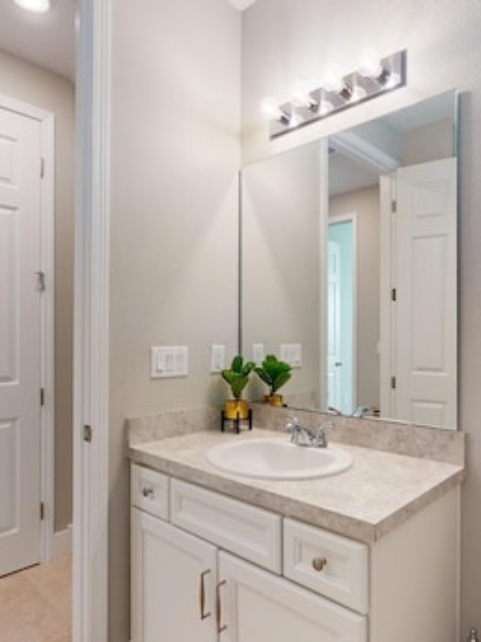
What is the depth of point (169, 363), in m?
1.739
